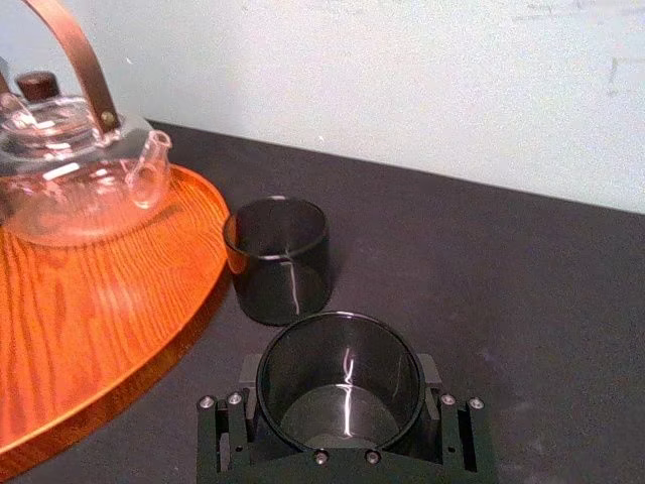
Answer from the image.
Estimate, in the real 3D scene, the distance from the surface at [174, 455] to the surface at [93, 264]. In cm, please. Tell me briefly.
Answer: Best guess: 18.4 cm.
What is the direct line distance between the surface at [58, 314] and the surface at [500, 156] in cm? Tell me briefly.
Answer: Looks like 39.2 cm.
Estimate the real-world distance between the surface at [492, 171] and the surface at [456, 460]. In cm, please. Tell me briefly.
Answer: Looks like 31.9 cm.
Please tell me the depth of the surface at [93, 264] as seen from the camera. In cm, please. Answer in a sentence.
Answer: I'd say 31.4 cm.
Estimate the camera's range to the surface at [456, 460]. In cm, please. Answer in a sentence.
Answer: It's 13.6 cm away.
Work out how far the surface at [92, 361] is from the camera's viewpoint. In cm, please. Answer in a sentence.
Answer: The surface at [92, 361] sits about 24.0 cm away.
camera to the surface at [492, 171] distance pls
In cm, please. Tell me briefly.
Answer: About 39.1 cm.
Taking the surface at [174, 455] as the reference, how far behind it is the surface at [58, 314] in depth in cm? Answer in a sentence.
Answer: My estimate is 7.7 cm.
